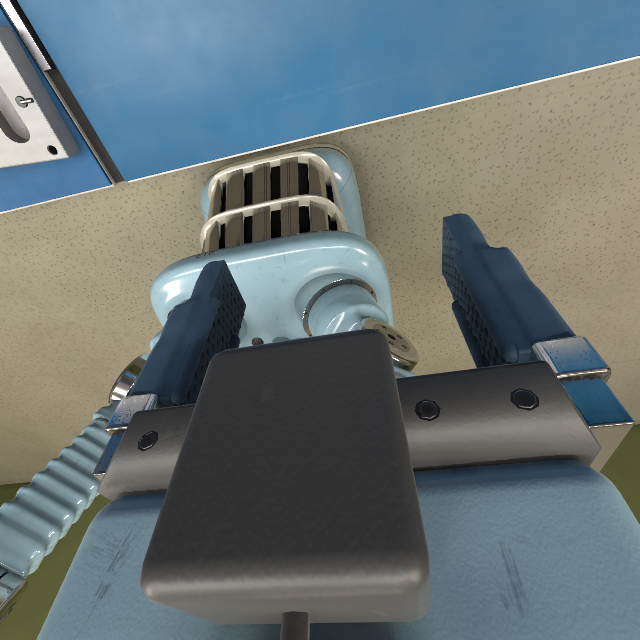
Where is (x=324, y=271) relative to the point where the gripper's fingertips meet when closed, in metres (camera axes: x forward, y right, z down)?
(0.497, 0.002, -0.068)

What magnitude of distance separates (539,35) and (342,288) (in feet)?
1.475

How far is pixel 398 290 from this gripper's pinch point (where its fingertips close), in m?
1.217

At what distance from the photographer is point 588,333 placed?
4.841 feet

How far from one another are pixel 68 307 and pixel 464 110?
5.235 ft

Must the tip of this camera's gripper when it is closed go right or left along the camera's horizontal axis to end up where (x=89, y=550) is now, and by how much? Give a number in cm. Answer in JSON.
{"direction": "left", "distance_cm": 4.7}

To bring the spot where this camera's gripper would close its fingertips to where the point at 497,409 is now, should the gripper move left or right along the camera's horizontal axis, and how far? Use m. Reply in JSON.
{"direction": "right", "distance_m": 0.027}

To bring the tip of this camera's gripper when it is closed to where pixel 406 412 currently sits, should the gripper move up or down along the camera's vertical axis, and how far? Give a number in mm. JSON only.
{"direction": "down", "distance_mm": 43}

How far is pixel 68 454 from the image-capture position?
1.547 feet

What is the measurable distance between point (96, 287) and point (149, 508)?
1540mm

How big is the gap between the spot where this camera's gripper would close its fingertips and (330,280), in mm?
485

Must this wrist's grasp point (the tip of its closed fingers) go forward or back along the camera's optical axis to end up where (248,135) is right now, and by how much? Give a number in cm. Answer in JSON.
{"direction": "forward", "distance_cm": 8.7}

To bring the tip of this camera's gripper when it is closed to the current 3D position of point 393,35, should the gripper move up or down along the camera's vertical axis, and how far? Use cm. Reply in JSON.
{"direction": "up", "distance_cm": 14.6}

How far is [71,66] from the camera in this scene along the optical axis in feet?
0.714

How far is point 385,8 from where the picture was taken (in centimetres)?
19.8

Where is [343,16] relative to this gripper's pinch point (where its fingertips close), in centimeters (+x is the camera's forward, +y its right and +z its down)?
(4.4, 0.7, -15.3)

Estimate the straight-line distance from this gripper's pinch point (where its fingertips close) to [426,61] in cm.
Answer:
16.0

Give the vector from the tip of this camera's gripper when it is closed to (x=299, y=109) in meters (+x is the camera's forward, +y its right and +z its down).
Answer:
(0.076, -0.020, -0.118)

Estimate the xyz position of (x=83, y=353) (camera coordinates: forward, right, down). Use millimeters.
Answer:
(1604, -1109, 157)

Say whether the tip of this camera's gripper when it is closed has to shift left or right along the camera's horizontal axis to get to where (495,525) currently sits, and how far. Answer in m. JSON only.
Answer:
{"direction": "right", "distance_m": 0.019}
